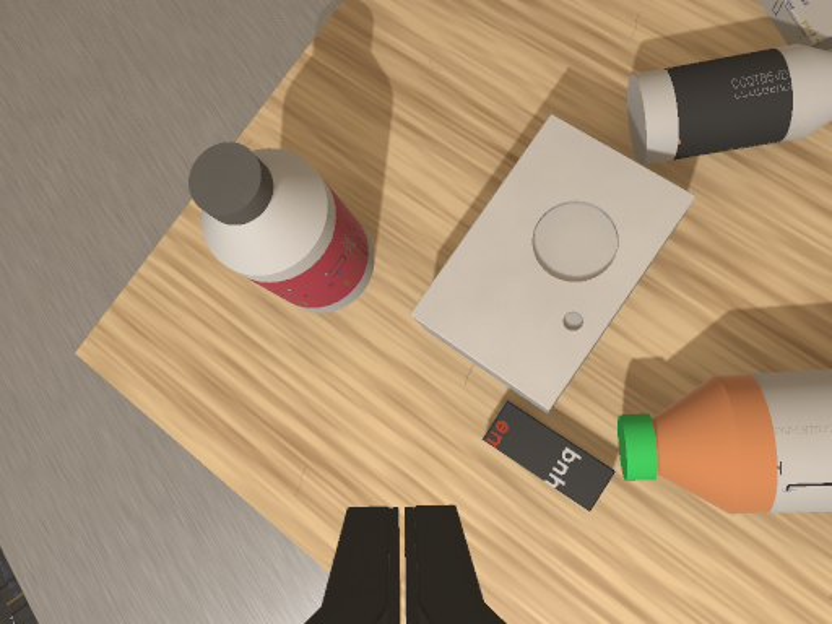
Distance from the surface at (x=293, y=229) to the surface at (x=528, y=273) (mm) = 111
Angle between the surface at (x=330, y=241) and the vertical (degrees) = 0
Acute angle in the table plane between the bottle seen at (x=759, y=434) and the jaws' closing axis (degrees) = 1
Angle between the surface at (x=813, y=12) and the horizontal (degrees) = 0
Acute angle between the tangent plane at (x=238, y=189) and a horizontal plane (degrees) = 0
